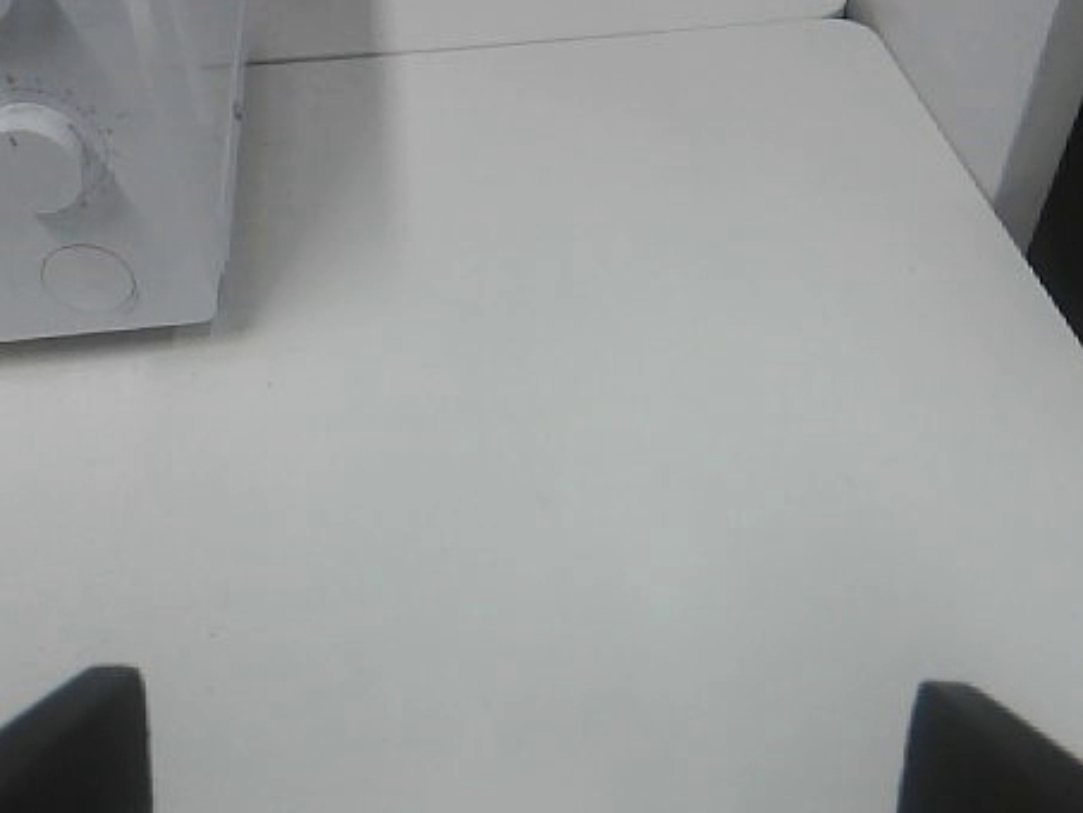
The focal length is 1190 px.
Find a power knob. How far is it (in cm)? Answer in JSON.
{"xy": [34, 161], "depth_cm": 42.8}
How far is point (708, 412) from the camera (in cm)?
48.1
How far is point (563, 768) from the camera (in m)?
0.38
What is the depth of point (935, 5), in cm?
62.9
